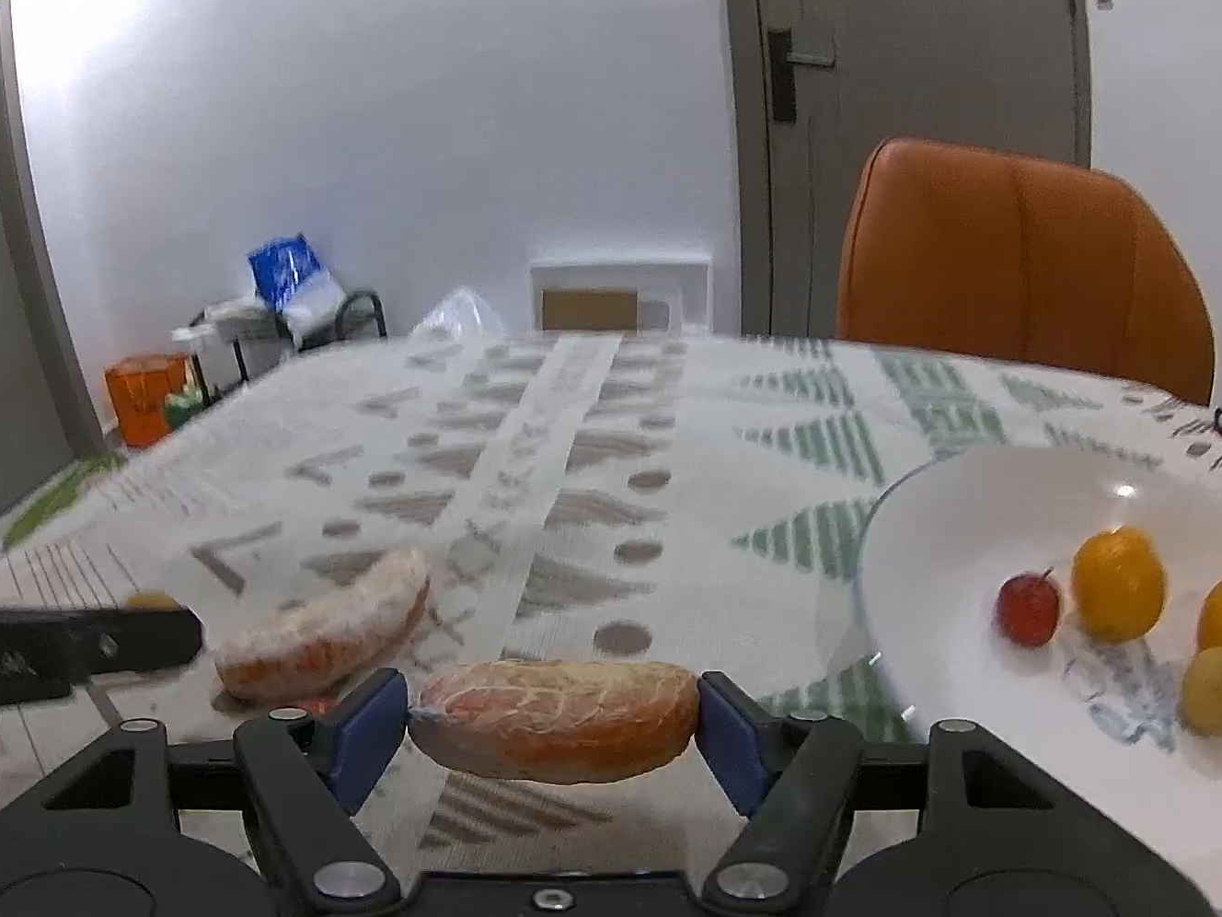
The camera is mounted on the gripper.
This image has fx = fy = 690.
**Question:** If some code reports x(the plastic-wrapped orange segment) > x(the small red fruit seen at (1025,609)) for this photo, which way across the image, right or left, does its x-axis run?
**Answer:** Left

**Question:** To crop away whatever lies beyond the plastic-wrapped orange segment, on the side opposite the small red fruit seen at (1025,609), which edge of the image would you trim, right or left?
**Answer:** Left

